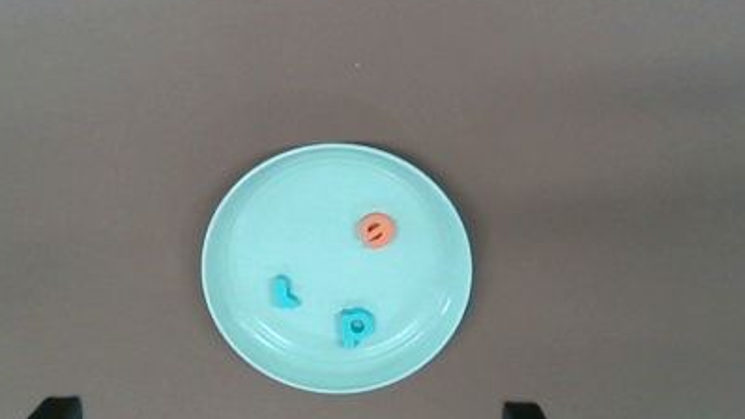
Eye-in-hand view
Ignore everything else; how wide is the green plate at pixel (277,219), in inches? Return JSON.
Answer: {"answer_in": 8}
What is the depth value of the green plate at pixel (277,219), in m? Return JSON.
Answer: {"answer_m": 0.54}
